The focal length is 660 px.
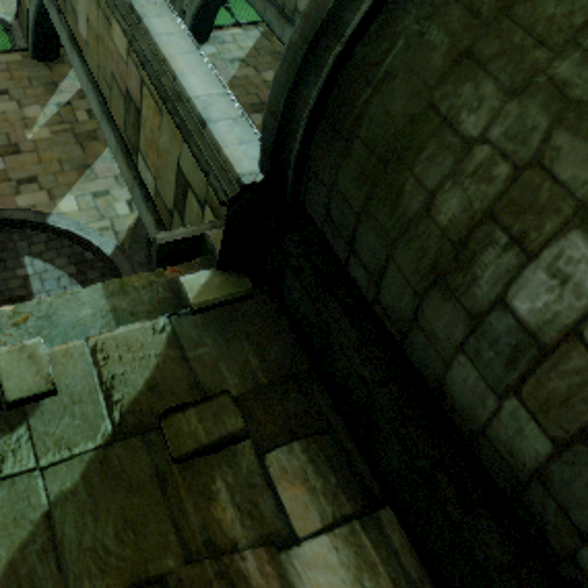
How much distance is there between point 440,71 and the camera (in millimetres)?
4084

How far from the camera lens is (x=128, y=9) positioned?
25.8 feet

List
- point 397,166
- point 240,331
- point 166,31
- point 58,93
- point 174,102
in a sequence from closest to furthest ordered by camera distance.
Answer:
point 397,166
point 240,331
point 174,102
point 166,31
point 58,93

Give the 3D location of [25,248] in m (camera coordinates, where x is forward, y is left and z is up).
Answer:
(12.02, 5.12, 0.87)

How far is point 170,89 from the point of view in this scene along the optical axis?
282 inches

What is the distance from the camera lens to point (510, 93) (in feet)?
12.4

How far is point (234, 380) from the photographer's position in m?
5.31

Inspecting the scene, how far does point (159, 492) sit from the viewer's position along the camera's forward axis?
4.67 metres

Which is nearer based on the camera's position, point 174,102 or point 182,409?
point 182,409

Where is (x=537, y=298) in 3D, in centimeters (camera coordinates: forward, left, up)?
(377, -126, 1)

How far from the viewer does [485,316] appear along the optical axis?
4.09 meters

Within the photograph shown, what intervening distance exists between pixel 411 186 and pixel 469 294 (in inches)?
30.0

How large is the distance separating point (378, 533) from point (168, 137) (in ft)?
15.6

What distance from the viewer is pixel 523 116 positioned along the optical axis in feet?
12.2

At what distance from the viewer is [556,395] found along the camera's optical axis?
3.82 metres

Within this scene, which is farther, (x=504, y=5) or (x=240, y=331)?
(x=240, y=331)

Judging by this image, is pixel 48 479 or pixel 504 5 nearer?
pixel 504 5

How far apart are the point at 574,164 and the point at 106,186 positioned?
11279 millimetres

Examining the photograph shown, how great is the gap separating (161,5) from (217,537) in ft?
20.9

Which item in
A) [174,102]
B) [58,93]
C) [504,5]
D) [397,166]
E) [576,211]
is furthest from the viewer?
[58,93]

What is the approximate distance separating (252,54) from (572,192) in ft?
50.2

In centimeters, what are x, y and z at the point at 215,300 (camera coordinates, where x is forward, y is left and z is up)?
(562, 69, -3)

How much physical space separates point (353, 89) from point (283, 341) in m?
2.15
